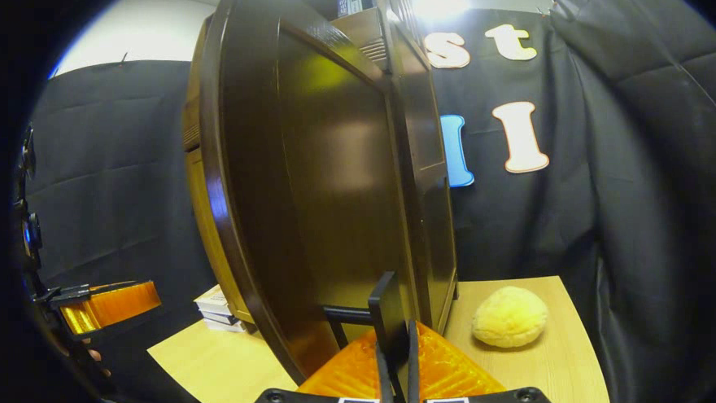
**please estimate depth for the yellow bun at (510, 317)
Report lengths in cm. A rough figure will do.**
Estimated at 39 cm.

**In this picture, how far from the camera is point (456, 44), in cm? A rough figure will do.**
I'd say 87 cm.

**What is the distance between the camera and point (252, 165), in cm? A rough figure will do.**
Somewhere near 11 cm.

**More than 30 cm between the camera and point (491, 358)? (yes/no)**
yes

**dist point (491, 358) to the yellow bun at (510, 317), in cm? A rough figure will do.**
Somewhere around 11 cm.

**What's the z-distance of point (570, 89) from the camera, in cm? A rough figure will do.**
Its depth is about 66 cm.

